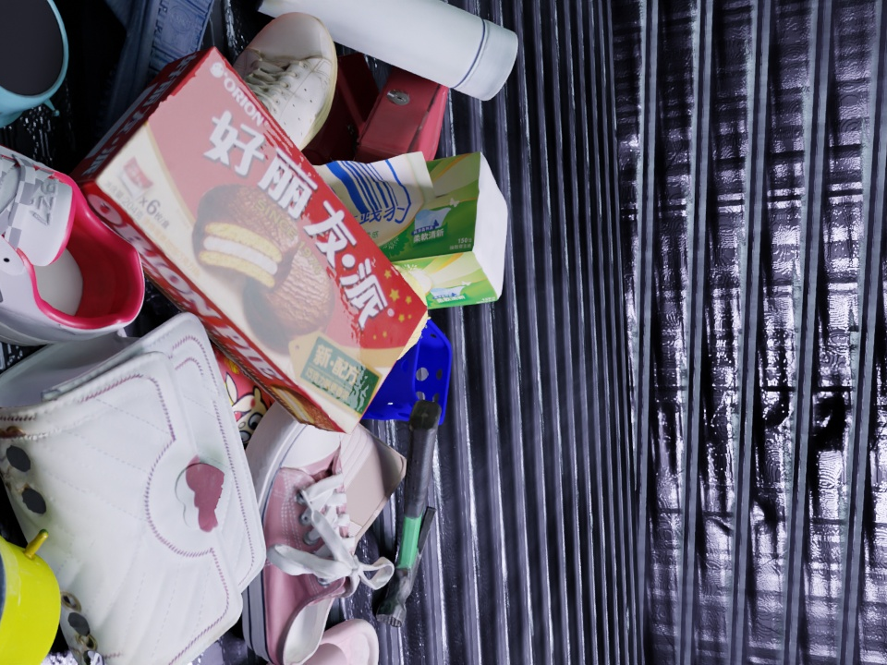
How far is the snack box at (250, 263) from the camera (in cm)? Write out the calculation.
Opposite edges: (132, 104), (376, 392)
Real span ≈ 24.1 cm
Span in the image = √((376 - 132)² + (392 - 104)²) = 377 px
Focal length ≈ 850 px
Distance = focal length · real span / span in the image = 850 · 24.1 / 377 = 54.3 cm
